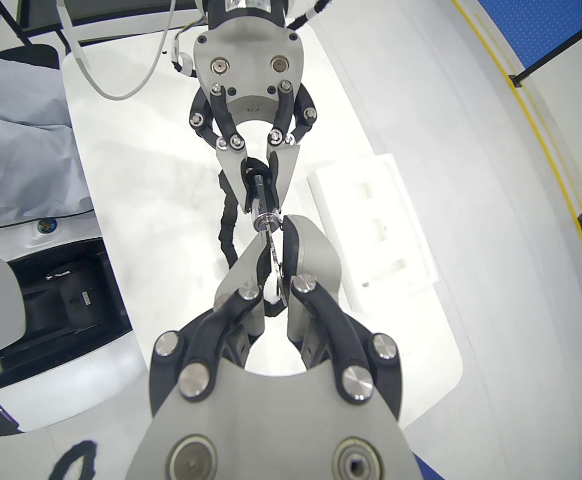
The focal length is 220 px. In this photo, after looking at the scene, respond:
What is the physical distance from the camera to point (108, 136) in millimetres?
400

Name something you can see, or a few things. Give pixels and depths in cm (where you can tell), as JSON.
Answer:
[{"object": "flat metal key", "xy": [275, 259]}, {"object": "cylinder", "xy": [263, 220], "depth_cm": 15.7}]

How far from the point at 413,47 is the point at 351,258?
2.017 m

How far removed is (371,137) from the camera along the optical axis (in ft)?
4.224

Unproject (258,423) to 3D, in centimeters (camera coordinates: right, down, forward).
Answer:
(-0.7, 4.9, 5.0)

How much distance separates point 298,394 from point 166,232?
40.9 centimetres

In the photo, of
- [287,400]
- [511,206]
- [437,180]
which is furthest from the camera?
[511,206]

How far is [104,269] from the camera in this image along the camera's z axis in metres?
0.662

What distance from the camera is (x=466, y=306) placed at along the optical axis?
1234 mm

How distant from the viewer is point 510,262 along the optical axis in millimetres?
1394

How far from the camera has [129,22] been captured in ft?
3.290

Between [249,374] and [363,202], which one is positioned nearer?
[249,374]

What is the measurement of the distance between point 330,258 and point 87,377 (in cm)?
78.8

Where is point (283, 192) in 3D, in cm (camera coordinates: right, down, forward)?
(-0.2, -2.6, 16.5)

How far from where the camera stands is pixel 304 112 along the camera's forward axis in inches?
6.51

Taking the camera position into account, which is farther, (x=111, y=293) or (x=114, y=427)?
(x=114, y=427)

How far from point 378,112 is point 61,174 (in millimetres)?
1532

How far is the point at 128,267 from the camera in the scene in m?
0.371
